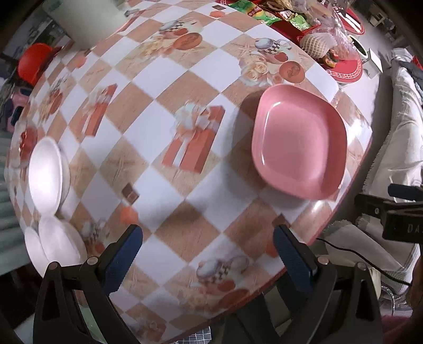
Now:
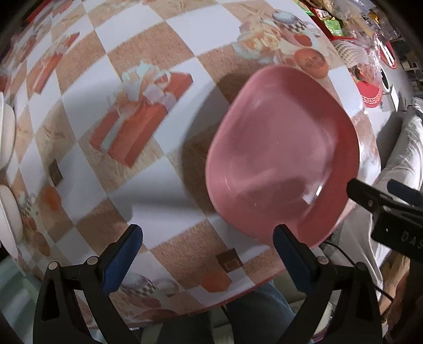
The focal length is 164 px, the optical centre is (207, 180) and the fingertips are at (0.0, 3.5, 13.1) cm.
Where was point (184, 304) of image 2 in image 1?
[255, 278]
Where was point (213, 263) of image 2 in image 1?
[271, 229]
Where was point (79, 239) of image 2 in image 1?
[158, 244]
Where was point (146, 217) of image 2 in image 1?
[218, 206]
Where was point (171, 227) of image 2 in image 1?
[236, 208]
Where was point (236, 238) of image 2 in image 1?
[281, 204]
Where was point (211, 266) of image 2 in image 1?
[270, 232]
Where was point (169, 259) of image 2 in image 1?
[238, 235]
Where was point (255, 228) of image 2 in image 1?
[297, 191]
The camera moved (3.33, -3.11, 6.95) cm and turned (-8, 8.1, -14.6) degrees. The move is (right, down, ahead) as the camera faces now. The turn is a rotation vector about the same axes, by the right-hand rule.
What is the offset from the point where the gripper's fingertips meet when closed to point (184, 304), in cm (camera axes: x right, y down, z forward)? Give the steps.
Match in image 1: (255, 278)
Lens distortion: too large to triangulate
Depth ~ 16.4 cm
Right of the camera ~ -3.0 cm
Down from the camera ~ 16.1 cm
Offset = (right, down, depth) - fingertips = (-3.0, 16.1, 16.4) - (0.0, 3.5, 13.1) = (-3.0, 12.6, 3.3) cm
Is that point where the fingertips would close? no
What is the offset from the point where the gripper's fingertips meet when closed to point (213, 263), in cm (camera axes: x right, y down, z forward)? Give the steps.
Match in image 1: (271, 229)
Lens distortion: small
Without the rotation = (271, 229) rotated by (8, -8.1, 14.6) degrees = (234, 214)
Parallax in y = 214 - 263 = -49 px
Pixels from centre = 214 - 180 = 34 px
Depth = (focal length * move down - pixels from centre * move ahead) / parallax = (164 * (-3.11) - 34 * 6.95) / (-49) = (-510.04 - 236.3) / (-49) = -746.34 / (-49) = 15.2 cm
Right of the camera ~ 0.6 cm
Down from the camera ~ 8.5 cm
Offset = (right, down, depth) - fingertips = (0.6, 8.5, 15.2) - (0.0, 3.5, 13.1) = (0.6, 5.0, 2.1) cm
Is that point where the fingertips would close? no
